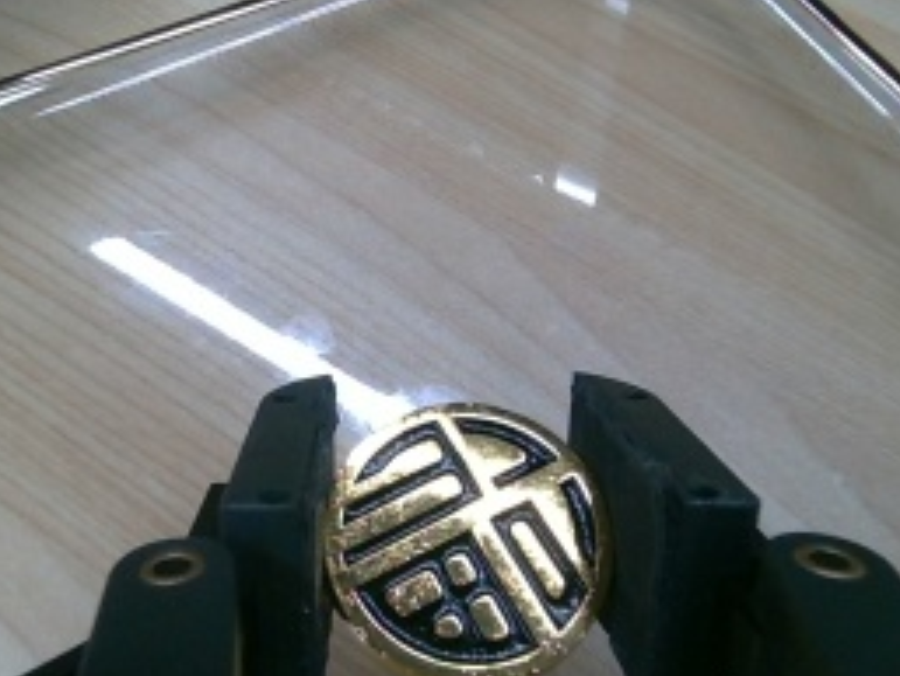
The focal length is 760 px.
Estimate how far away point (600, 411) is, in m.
0.09
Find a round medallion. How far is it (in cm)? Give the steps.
Position in the image: (464, 530)
Edge pixels: (403, 418), (532, 675)
Span in pixels = sqrt((532 - 403)**2 + (675 - 418)**2) = 288 px
Real span ~ 3.1 cm
Depth = focal length * real span / span in pixels = 760 * 3.1 / 288 = 8.2 cm
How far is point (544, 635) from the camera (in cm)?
7.6
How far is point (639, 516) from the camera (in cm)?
7.7
